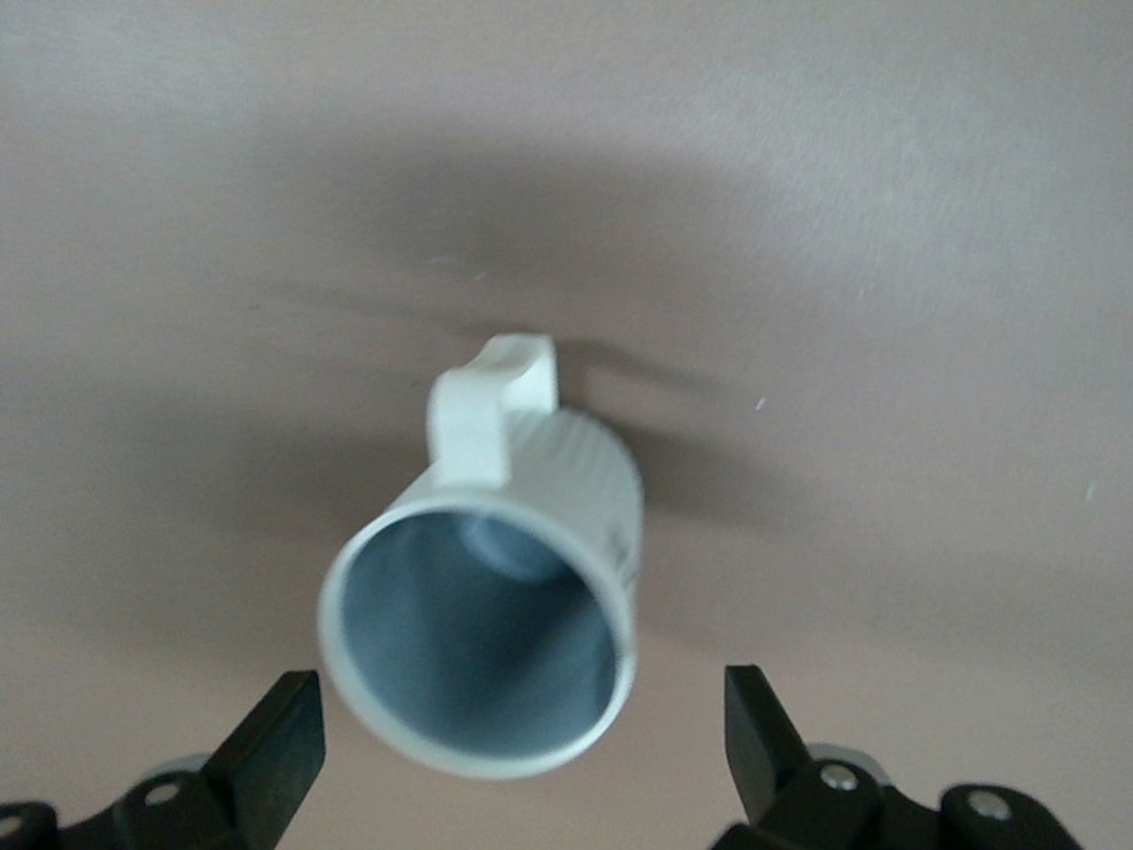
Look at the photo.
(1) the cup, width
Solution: Approx. 7.0 centimetres
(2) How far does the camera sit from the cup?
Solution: Approx. 24.7 centimetres
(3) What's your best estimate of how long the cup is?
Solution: Approx. 12.2 centimetres
